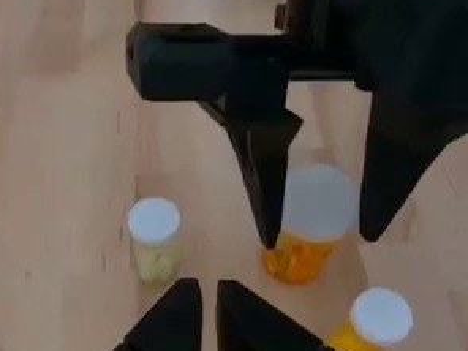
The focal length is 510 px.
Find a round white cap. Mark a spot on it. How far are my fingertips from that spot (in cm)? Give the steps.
Where the fingertips would meet: pixel (217, 309), depth ≈ 11.0 cm
Round white cap: pixel (381, 312), depth ≈ 23.5 cm
Ahead = object depth - fingertip depth = 23.5 - 11.0 = 12.5 cm
Right of the fingertips ≈ 8.8 cm
Down from the fingertips ≈ 2.3 cm
Total distance = sqrt(ahead^2 + right^2 + down^2) = sqrt(12.5^2 + 8.8^2 + 2.3^2) = 15.5 cm
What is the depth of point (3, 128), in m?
0.376
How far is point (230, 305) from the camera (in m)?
0.092
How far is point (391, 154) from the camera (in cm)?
23.2
